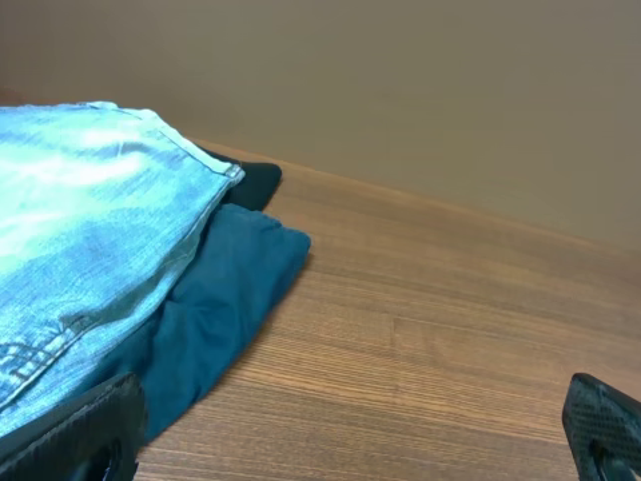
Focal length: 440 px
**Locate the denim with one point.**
(x=51, y=254)

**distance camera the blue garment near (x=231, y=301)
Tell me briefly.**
Close to 331 millimetres.

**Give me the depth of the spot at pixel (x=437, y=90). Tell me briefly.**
Roughly 544 millimetres.

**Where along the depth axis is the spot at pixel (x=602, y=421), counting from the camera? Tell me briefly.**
I'd say 77 millimetres.

